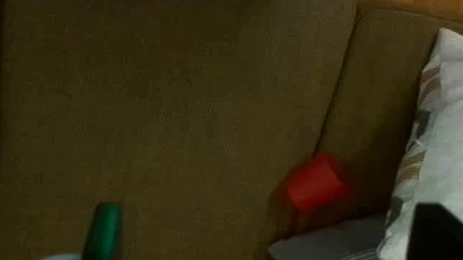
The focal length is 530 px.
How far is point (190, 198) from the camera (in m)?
0.886
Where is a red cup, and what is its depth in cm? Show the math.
Position in the image: (316, 183)
Edge pixels: (288, 196), (339, 170)
Size in pixels = √((339 - 288)² + (196 - 170)²) = 57 px
Real size ≈ 8.9 cm
Depth = focal length × real size / size in pixels = 530 × 8.9 / 57 = 82.8 cm
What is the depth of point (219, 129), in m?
0.857
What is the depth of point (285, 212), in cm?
88.8
